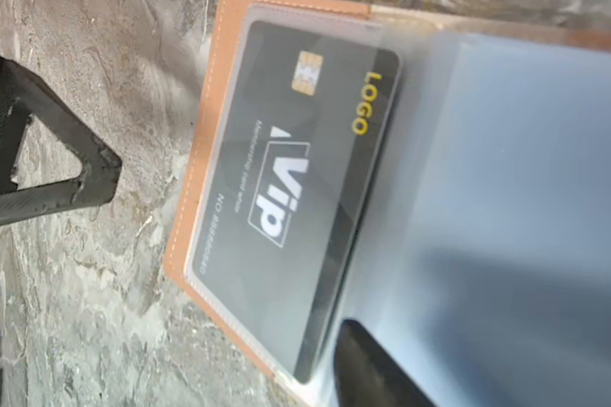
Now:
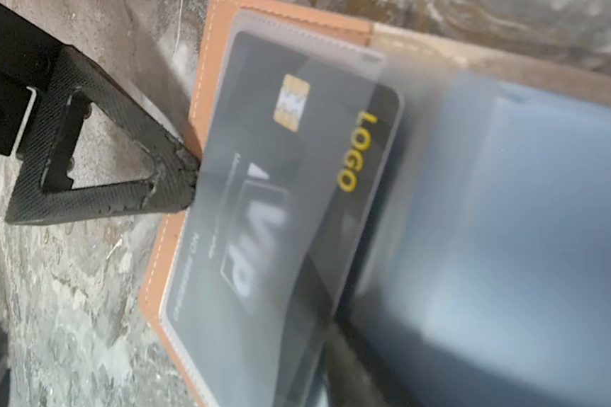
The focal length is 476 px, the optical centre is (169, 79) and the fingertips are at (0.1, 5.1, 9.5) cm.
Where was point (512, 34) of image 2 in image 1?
[499, 3]
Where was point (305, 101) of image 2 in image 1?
[319, 70]
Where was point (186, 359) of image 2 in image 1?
[219, 307]
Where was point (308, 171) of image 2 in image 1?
[325, 125]
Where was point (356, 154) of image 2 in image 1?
[366, 105]
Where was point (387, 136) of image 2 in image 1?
[391, 88]
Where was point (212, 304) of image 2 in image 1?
[240, 251]
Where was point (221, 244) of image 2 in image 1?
[248, 198]
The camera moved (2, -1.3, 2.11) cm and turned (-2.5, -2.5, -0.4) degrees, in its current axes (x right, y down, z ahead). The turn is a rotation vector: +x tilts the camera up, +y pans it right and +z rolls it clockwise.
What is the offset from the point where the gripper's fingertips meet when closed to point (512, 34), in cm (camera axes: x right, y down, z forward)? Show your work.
In image 1: (499, 3)
Lens distortion: small
Corrected for the turn = (499, 3) rotated by (2.5, 2.5, 0.4) degrees = (534, -19)
Shift in y = -19 - 34 = -53 px
Pixels from centre = -19 - 79 = -98 px
Depth = (focal length * move down - pixels from centre * move ahead) / shift = (476 * (-1.3) - (-98) * 2.11) / (-53) = (-618.8 - (-206.78)) / (-53) = -412.02 / (-53) = 7.8 cm
Right of the camera = (x - centre x) * depth / focal length = (512 - 169) * 7.8 / 476 = 5.6 cm
Down from the camera = (y - centre y) * depth / focal length = (34 - 79) * 7.8 / 476 = -0.7 cm
Offset = (right, down, depth) - fingertips = (5.6, -0.7, 7.8) - (0.1, 5.1, 9.5) = (5.5, -5.8, -1.7) cm
Between the fingers? no
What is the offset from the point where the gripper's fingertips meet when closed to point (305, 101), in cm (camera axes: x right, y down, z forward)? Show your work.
In image 1: (319, 70)
Lens distortion: small
Corrected for the turn = (319, 70) rotated by (2.5, 2.5, 0.4) degrees = (343, 50)
Shift in y = 50 - 101 = -51 px
Pixels from centre = 50 - 79 = -29 px
Depth = (focal length * move down - pixels from centre * move ahead) / shift = (476 * (-1.3) - (-29) * 2.11) / (-51) = (-618.8 - (-61.19)) / (-51) = -557.61 / (-51) = 10.9 cm
Right of the camera = (x - centre x) * depth / focal length = (305 - 169) * 10.9 / 476 = 3.1 cm
Down from the camera = (y - centre y) * depth / focal length = (101 - 79) * 10.9 / 476 = 0.5 cm
Offset = (right, down, depth) - fingertips = (3.1, 0.5, 10.9) - (0.1, 5.1, 9.5) = (3.0, -4.6, 1.4) cm
Between the fingers? no
